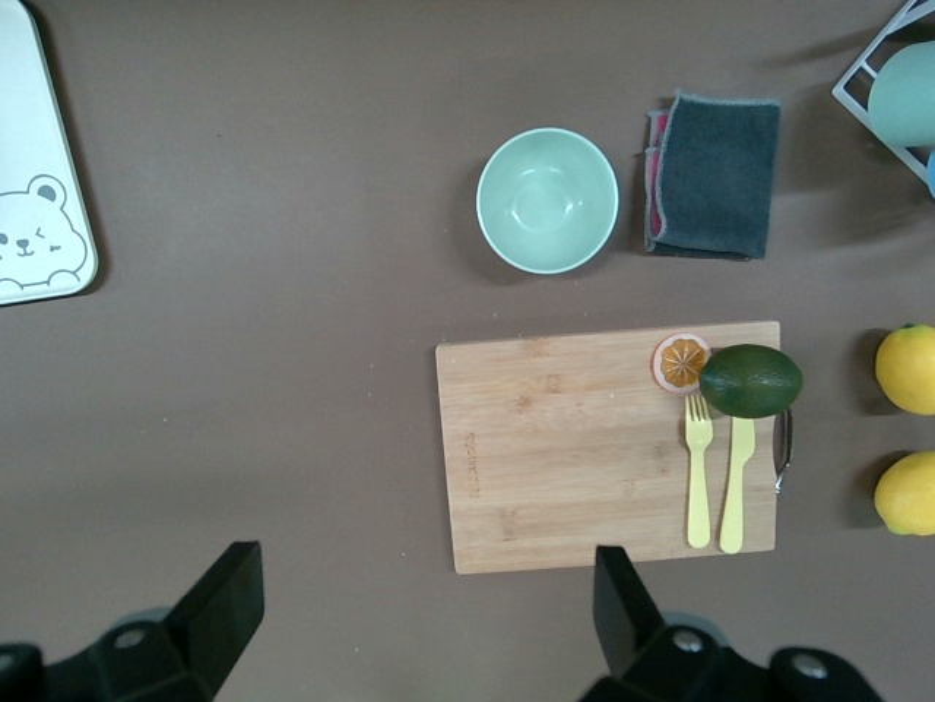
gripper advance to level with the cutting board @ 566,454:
38.8 centimetres
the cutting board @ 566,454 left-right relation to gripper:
Right
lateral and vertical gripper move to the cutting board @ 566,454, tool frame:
Right 10.8 centimetres, down 8.5 centimetres
